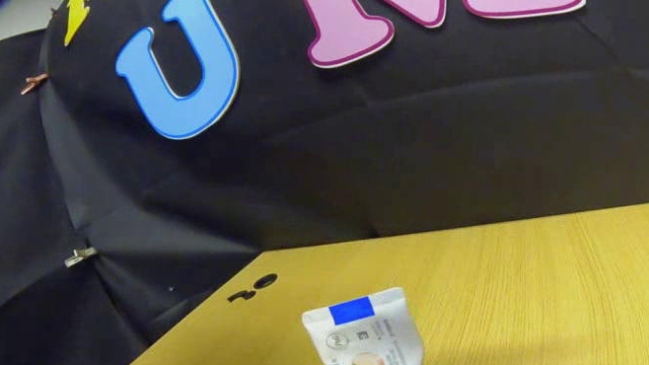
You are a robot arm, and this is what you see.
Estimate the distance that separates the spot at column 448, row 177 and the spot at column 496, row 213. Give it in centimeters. 10
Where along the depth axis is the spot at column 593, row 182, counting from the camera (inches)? 12
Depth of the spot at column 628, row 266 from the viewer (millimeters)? 191
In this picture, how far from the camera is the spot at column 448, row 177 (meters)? 0.42
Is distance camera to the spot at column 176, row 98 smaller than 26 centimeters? no
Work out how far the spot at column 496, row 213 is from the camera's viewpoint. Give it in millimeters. 409
